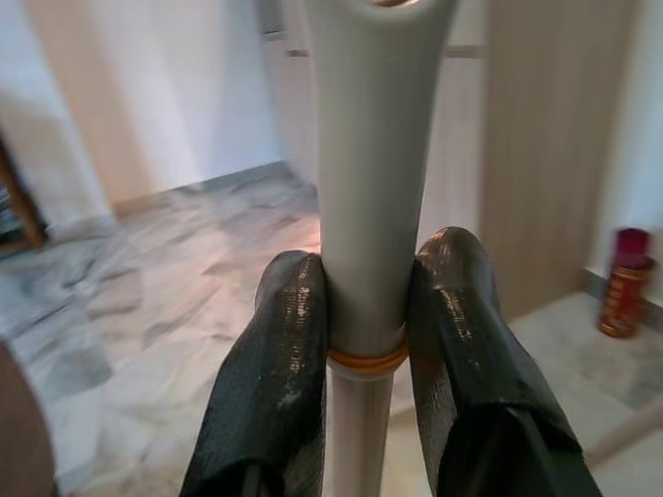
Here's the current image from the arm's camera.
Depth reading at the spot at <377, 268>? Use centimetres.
The scene depth at the spot at <377, 268> is 8.3 centimeters.
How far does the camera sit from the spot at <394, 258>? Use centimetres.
The camera is separated from the spot at <394, 258> by 8.2 centimeters.
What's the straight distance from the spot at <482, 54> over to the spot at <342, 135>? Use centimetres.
The spot at <482, 54> and the spot at <342, 135> are 93.5 centimeters apart.
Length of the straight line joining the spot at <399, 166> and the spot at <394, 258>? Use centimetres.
The real-world distance between the spot at <399, 166> and the spot at <394, 258> is approximately 1.9 centimeters.
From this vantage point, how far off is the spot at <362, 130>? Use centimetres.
The scene depth at the spot at <362, 130> is 6.8 centimeters.
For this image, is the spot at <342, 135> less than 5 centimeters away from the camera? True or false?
false
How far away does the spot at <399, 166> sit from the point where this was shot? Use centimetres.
The distance between the lens and the spot at <399, 166> is 7.2 centimeters.
